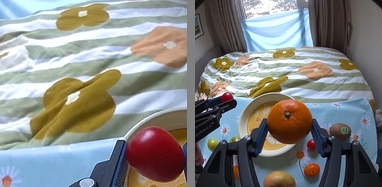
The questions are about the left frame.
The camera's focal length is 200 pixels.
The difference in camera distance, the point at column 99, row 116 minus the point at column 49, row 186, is 28.2 centimetres.
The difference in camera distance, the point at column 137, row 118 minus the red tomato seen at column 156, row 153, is 40.6 centimetres.
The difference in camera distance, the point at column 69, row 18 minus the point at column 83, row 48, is 17.0 centimetres.
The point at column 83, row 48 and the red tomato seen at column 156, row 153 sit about 70.0 centimetres from each other.
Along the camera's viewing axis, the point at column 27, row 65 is 76.0 centimetres out.
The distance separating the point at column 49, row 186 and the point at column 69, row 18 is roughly 84.5 centimetres.
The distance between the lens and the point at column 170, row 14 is 87.1 centimetres.
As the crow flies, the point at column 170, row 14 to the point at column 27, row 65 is 69.9 centimetres.
